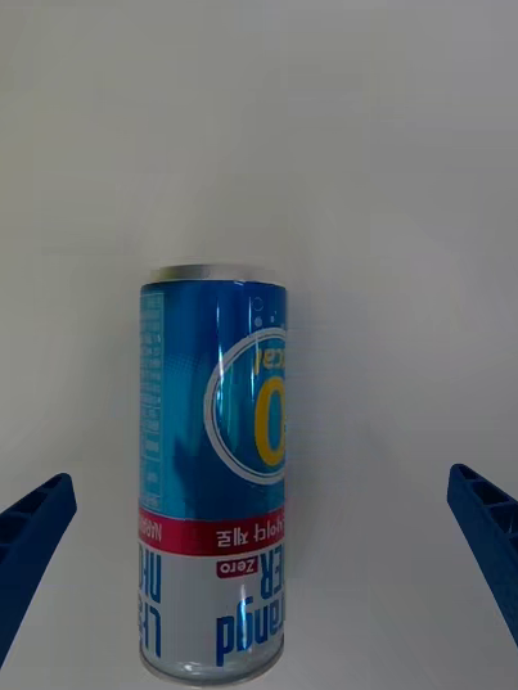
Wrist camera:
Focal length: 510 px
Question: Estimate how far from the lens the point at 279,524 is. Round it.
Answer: About 17 cm from the camera.

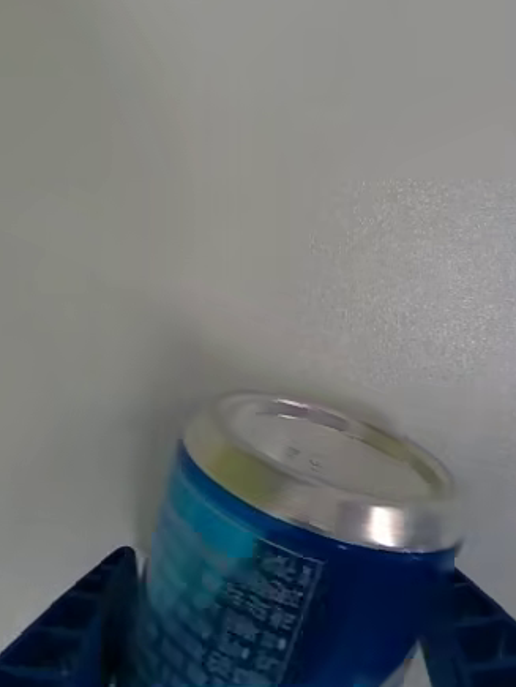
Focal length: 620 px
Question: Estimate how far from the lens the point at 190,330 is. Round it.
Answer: About 14 cm from the camera.

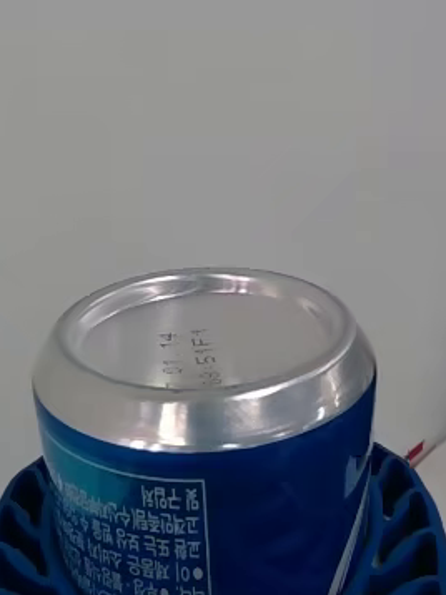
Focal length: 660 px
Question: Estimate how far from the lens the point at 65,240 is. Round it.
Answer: About 33 cm from the camera.

